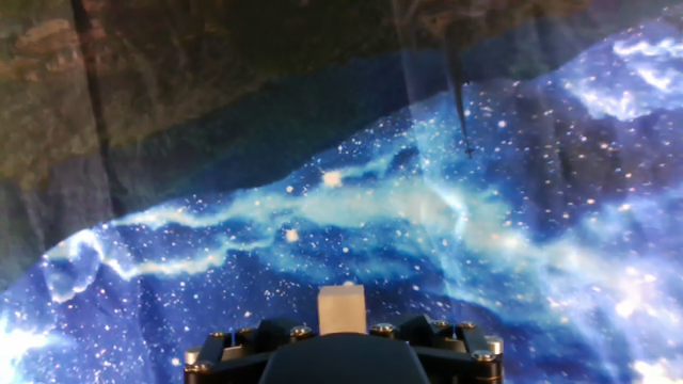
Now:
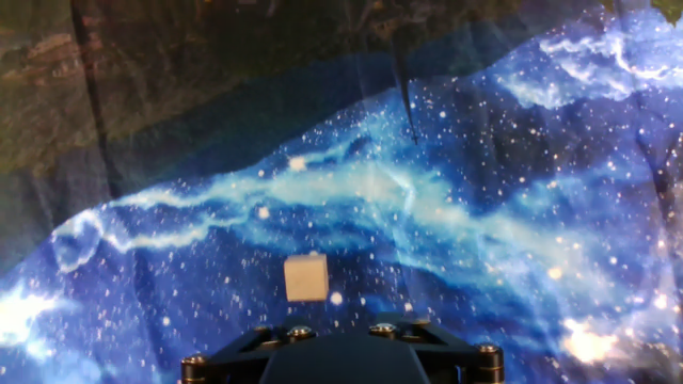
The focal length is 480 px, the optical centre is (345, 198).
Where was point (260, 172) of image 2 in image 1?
[289, 187]
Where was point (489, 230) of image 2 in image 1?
[552, 260]
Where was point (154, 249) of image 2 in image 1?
[162, 276]
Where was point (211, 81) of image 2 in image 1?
[234, 81]
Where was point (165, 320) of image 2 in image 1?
[175, 361]
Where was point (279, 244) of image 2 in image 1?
[308, 272]
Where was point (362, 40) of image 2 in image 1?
[410, 36]
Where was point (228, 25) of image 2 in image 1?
[255, 16]
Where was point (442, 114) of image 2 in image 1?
[501, 124]
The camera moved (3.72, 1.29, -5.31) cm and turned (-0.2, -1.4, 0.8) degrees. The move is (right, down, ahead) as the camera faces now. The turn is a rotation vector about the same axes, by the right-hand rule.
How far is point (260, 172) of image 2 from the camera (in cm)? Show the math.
In image 1: (289, 187)
Lens distortion: small
Corrected for the turn = (289, 187) rotated by (0.2, 1.4, -0.8) degrees = (301, 186)
Parallax in x = 301 - 260 = 41 px
Pixels from centre = 301 - 345 = -44 px
Depth = (focal length · move right - pixels from centre · move ahead) / parallax = (480 · 3.72 - (-44) · (-5.31)) / 41 = (1785.6 - 233.64) / 41 = 1551.96 / 41 = 37.9 cm
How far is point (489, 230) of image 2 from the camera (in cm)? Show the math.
In image 1: (552, 260)
Lens distortion: small
Corrected for the turn = (552, 260) rotated by (0.2, 1.4, -0.8) degrees = (567, 256)
Parallax in x = 567 - 489 = 78 px
Pixels from centre = 567 - 345 = 222 px
Depth = (focal length · move right - pixels from centre · move ahead) / parallax = (480 · 3.72 - 222 · (-5.31)) / 78 = (1785.6 - (-1178.82)) / 78 = 2964.42 / 78 = 38.0 cm
